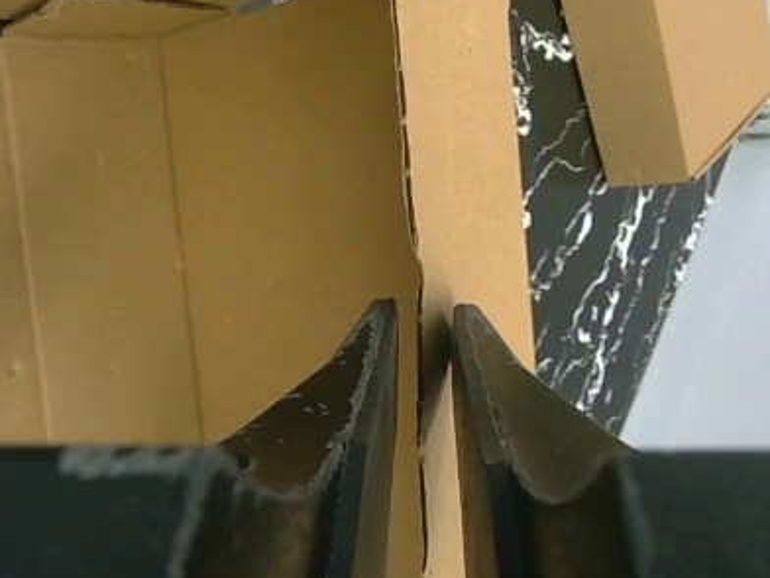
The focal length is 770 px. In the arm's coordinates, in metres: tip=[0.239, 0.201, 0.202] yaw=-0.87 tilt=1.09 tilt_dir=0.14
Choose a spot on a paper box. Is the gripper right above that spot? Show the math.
Paper box: at (91, 232)
Where the gripper would land: (422, 320)
Offset right in the image ≈ 0.011 m, after correcting for the viewing angle (in raw pixels, the point is left of the landing spot)
Offset up in the image ≈ 0.013 m
Image right, in the arm's axes = (cos(yaw), sin(yaw)) = (cos(-0.87), sin(-0.87)) = (0.645, -0.764)
Image up, in the arm's axes = (-sin(yaw), cos(yaw)) = (0.764, 0.645)
Move = offset right × image right + offset up × image up = 0.011 × (0.645, -0.764) + 0.013 × (0.764, 0.645) = (0.017, 0.000) m
Target = tip + move = (0.239, 0.201) + (0.017, 0.000) = (0.256, 0.201) m
Distance to move = √(0.017² + 0.000²) = 0.017 m
Lined up (within 0.02 m)? 0.017 < 0.02, so yes
